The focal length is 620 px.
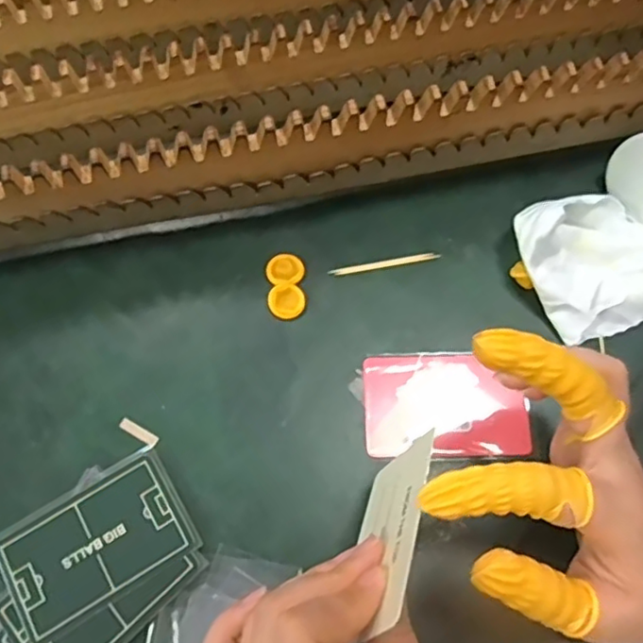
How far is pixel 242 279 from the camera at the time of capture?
36.0 cm

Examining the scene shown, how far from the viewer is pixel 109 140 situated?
35.1cm

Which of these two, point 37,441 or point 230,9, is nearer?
point 37,441

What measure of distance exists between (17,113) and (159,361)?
0.497 feet

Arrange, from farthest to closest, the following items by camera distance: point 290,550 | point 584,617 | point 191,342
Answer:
point 191,342
point 290,550
point 584,617

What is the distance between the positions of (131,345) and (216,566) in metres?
0.128

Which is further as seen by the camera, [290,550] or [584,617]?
[290,550]

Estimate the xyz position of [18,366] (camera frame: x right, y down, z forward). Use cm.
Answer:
(-16.8, 2.5, 34.2)

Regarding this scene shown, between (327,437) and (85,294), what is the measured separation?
164 millimetres

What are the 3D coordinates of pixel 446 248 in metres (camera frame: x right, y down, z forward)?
(0.074, -0.043, 0.364)

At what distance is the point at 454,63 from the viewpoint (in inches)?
13.99

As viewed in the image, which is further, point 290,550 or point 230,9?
point 230,9

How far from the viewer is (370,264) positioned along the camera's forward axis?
35.9 centimetres

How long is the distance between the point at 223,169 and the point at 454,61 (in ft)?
0.494

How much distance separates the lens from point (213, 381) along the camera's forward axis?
1.103 feet

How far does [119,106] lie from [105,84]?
0.014 meters

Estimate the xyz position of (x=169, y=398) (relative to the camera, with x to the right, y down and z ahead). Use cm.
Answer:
(-8.2, 4.2, 33.2)

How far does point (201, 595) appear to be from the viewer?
0.297 metres

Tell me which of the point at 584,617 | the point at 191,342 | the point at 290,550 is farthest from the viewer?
the point at 191,342

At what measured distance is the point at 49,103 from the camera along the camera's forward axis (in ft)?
1.074

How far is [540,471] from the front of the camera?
22.2 centimetres

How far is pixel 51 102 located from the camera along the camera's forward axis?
0.327 m

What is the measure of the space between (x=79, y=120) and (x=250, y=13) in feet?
0.387
